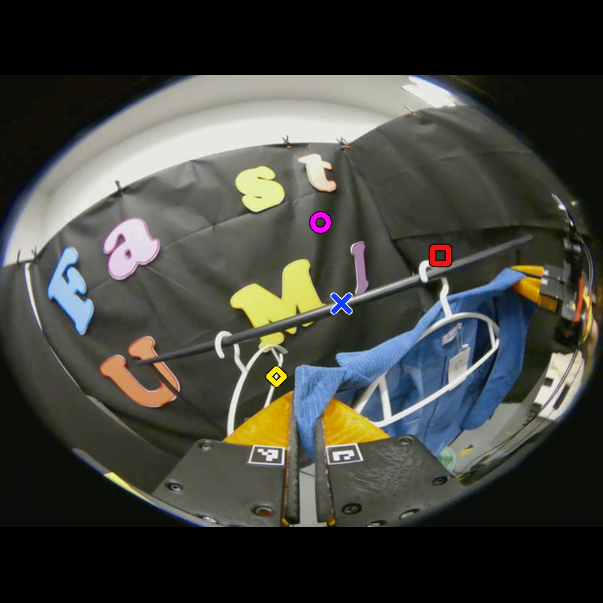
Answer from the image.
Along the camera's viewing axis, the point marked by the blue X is 0.257m out.
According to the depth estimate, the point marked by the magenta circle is 0.763m from the camera.
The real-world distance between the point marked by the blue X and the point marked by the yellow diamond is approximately 0.585m.
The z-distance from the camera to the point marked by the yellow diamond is 0.721m.
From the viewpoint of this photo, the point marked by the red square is 0.747m away.
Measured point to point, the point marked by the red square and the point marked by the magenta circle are 0.574m apart.
